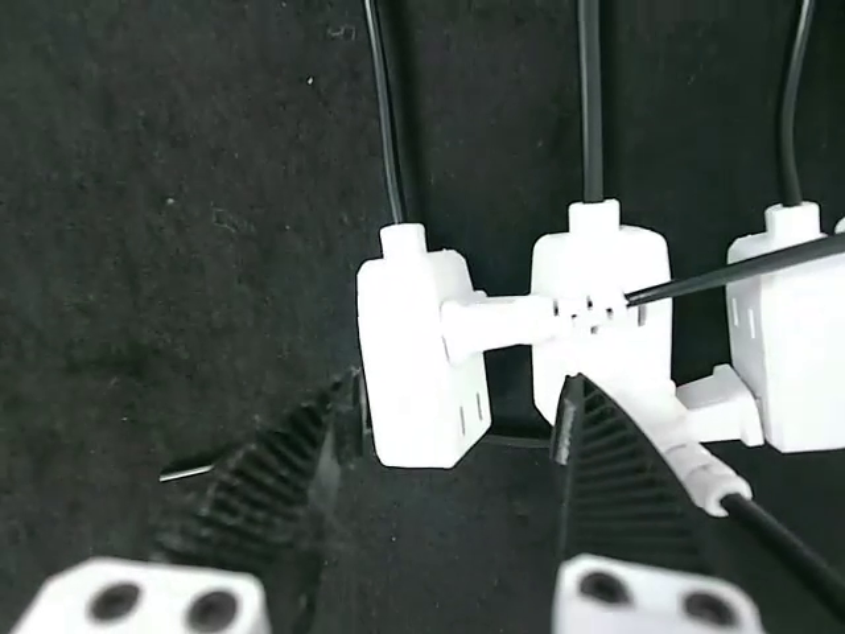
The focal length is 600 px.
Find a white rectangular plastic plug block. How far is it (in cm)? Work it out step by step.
Location: (429, 402)
Edge pixels: (404, 225), (438, 467)
Apparent size = √((438 − 404)² + (467 − 225)²) = 244 px
True size ≈ 5.5 cm
Distance from the camera = focal length × true size ÷ apparent size = 600 × 5.5 ÷ 244 = 13.5 cm
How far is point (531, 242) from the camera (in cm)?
15.5
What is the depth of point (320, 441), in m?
0.105
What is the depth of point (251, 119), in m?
0.147
